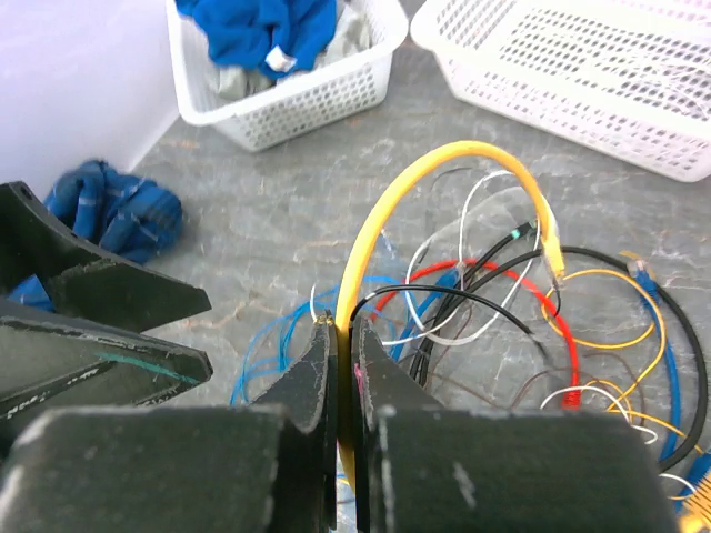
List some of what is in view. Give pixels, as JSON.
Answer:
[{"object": "yellow cable", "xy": [467, 150]}]

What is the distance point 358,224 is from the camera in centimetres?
48.3

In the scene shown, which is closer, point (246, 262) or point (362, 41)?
point (246, 262)

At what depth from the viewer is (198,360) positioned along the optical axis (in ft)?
0.582

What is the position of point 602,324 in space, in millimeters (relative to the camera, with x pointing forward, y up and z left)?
(378, -50, -219)

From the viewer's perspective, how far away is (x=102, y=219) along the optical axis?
0.493m

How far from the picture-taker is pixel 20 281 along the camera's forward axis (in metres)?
0.219

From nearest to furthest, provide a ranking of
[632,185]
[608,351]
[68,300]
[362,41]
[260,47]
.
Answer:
[68,300] < [608,351] < [632,185] < [260,47] < [362,41]

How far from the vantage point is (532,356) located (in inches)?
14.98

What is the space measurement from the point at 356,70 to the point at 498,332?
0.302m

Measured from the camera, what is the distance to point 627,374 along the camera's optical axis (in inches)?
14.04

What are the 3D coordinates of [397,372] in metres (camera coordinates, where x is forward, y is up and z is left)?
(0.095, -0.023, -0.010)

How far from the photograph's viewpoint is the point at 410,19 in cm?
61.6

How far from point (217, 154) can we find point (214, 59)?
4.75 inches

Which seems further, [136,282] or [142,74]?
[142,74]

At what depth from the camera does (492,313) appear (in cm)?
40.5

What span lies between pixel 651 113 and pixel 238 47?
0.420 m

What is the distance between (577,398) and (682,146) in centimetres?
22.9
